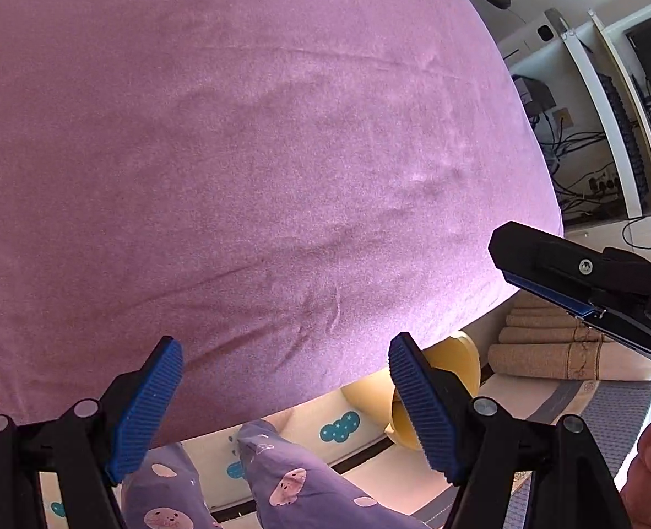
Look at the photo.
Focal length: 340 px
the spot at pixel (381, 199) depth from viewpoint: 35.1 cm
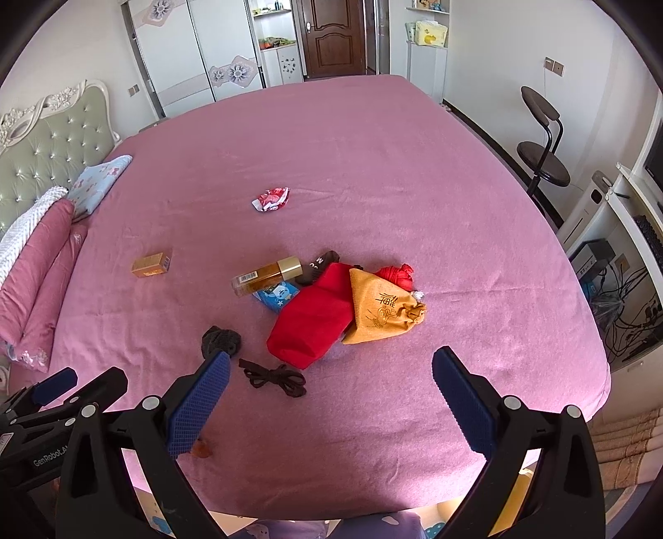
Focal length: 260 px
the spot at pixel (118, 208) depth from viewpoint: 74.3 cm
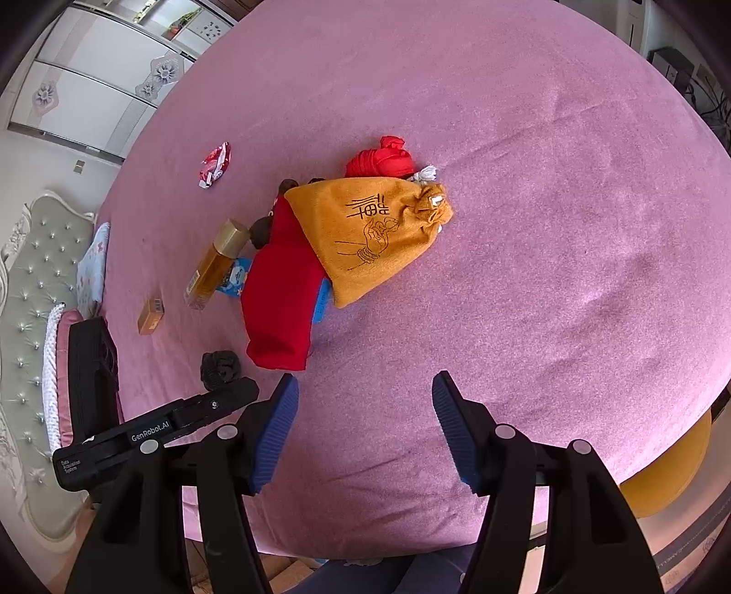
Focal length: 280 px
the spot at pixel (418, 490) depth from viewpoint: 21.7 cm
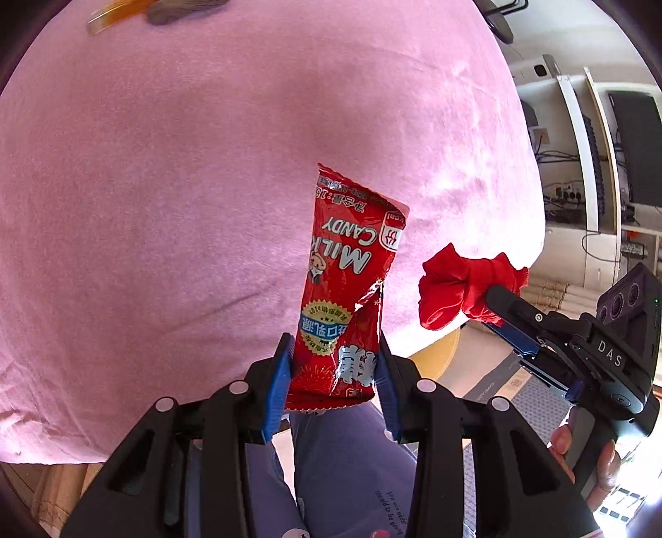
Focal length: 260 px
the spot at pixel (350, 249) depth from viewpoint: 9.1 cm
